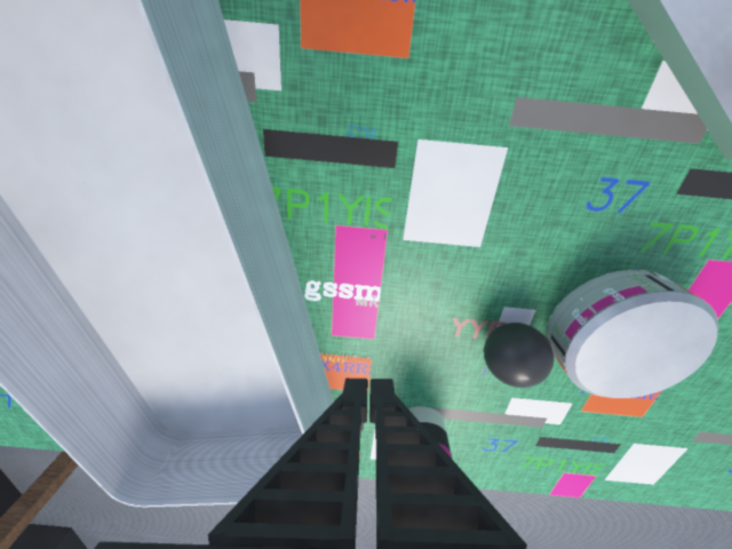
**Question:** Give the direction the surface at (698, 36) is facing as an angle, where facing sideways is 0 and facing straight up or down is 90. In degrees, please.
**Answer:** 90 deg

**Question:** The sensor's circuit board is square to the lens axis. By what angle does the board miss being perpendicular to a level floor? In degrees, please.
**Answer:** 62 deg

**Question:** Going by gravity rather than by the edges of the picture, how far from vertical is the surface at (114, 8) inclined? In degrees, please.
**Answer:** 90 deg

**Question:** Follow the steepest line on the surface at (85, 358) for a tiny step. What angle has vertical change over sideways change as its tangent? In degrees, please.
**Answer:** 90 deg

